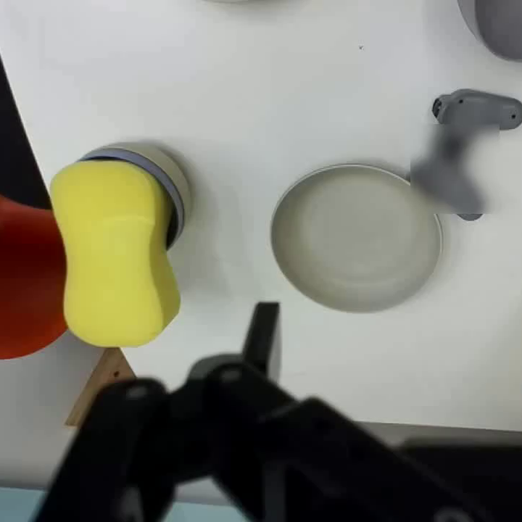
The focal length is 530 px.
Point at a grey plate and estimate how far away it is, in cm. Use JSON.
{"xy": [357, 230], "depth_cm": 73.2}
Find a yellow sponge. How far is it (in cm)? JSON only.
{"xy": [112, 205], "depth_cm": 60.7}
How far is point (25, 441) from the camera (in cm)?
109.6
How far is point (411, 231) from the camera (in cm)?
72.0
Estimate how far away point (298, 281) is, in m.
0.75
